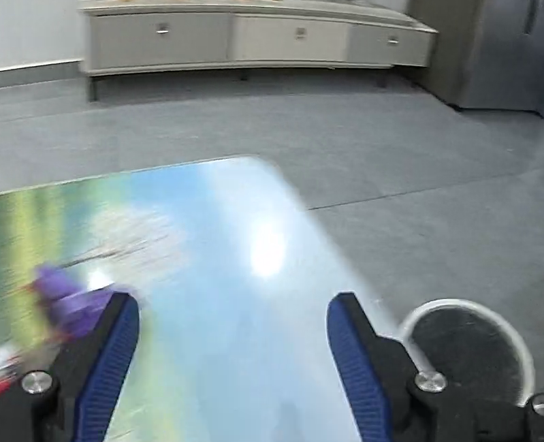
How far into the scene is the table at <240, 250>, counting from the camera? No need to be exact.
40 cm
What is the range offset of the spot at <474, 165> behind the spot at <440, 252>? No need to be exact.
49 cm
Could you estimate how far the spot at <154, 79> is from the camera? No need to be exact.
187 cm
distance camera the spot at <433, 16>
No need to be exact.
208 cm
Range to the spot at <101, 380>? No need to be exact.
8 cm
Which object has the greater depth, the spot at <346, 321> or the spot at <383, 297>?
The spot at <383, 297>
